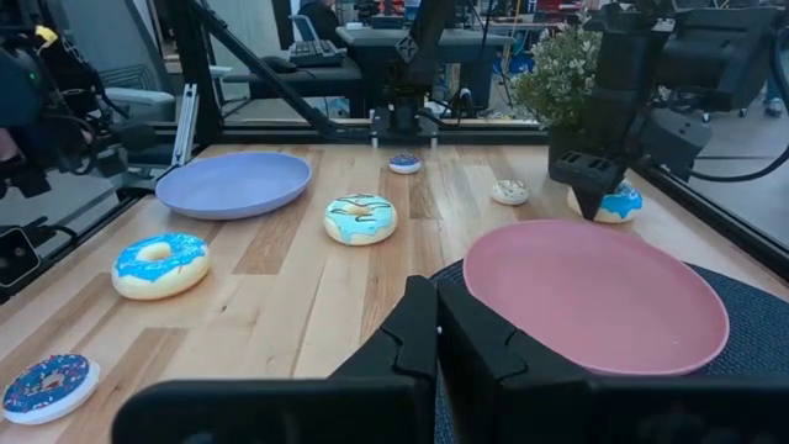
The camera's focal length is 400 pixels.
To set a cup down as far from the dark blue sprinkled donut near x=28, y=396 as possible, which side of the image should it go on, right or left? right
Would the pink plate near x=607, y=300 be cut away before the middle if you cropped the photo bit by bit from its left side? no
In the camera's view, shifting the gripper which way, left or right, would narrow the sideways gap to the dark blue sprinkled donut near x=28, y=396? left
